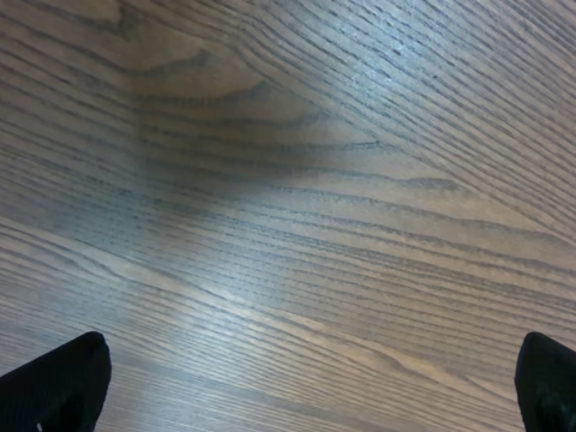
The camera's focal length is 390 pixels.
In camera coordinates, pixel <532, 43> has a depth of 7in.
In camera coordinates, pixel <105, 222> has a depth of 8in.
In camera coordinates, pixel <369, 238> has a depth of 9in.
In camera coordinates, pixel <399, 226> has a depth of 9in.
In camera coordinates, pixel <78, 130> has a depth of 8in.
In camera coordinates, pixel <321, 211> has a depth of 9in.
